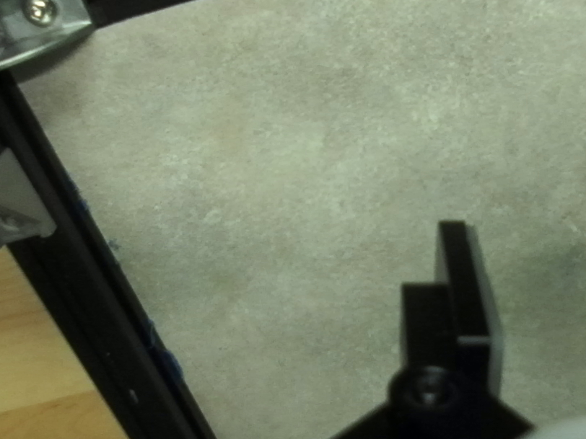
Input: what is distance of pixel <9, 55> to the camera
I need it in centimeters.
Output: Its depth is about 22.2 centimetres.
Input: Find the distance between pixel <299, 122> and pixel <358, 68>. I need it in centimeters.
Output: They're about 2.5 centimetres apart.
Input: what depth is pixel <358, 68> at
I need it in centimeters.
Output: Pixel <358, 68> sits about 23.0 centimetres away.
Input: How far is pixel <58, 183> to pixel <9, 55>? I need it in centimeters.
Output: Around 4.3 centimetres, point to point.
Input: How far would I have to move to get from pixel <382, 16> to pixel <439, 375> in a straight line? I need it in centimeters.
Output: About 14.1 centimetres, straight-line.
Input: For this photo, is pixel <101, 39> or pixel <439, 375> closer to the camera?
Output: Pixel <439, 375>, I think.
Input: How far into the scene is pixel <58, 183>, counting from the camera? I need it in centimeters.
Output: About 24.9 centimetres from the camera.
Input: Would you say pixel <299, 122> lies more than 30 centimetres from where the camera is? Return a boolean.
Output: false
